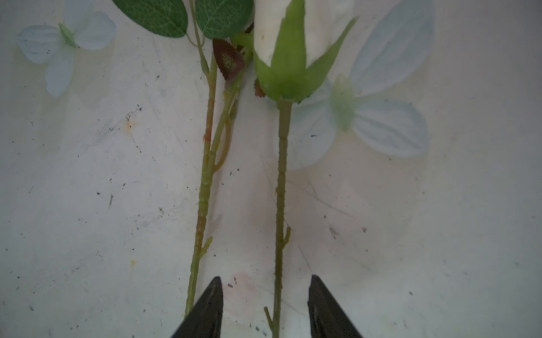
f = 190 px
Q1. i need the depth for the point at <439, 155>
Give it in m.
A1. 0.105 m.

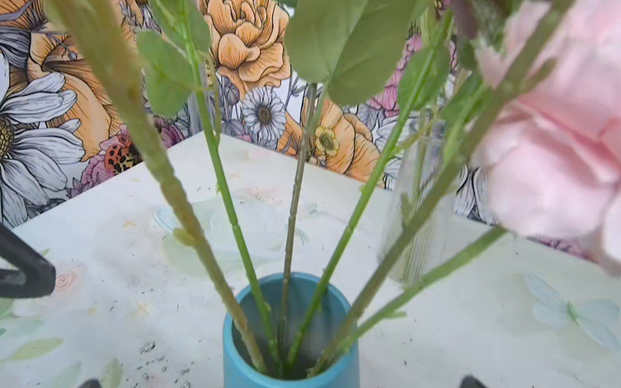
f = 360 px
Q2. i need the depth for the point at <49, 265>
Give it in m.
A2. 0.156 m.

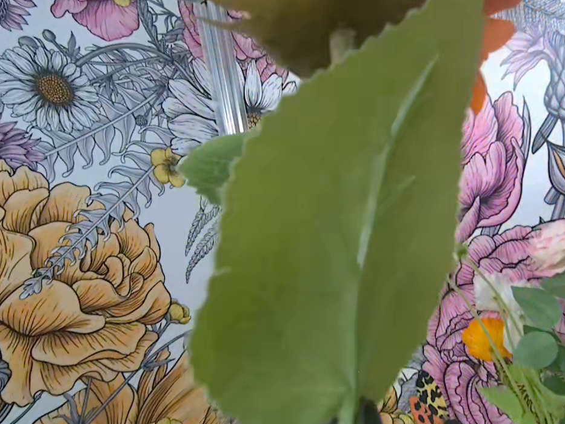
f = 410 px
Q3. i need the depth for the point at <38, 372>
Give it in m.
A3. 0.606 m.

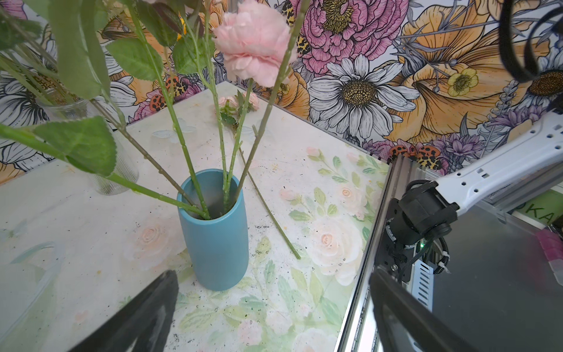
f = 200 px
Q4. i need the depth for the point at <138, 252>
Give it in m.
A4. 0.371 m.

